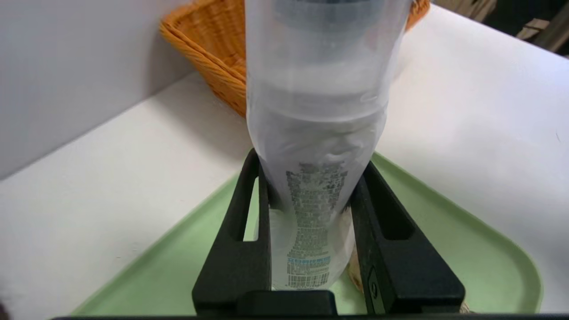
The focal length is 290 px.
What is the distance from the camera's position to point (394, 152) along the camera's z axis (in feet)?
1.022

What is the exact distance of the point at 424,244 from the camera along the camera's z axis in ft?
0.313

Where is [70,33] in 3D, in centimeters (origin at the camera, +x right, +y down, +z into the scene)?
(-18.5, -11.1, 24.5)

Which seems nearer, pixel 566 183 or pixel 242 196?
pixel 242 196

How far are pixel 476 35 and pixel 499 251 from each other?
36.6 cm

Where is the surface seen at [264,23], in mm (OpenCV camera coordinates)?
(-6, -45, 93)

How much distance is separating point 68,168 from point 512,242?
0.422 meters

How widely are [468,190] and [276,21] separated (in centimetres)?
28.6

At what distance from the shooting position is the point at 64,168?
0.278 metres

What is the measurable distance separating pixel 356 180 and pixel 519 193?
270 millimetres

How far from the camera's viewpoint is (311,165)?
0.112 meters

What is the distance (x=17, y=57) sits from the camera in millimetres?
229

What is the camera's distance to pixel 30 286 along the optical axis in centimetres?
21.8

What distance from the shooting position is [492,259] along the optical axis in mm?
248

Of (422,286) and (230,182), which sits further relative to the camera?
(230,182)

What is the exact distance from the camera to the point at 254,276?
0.086 meters

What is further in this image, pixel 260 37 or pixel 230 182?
pixel 230 182

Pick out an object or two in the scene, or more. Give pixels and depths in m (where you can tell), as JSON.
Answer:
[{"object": "orange basket", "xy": [208, 49]}, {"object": "tray", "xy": [489, 262], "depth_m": 0.246}, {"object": "bottle", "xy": [318, 134], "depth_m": 0.104}]
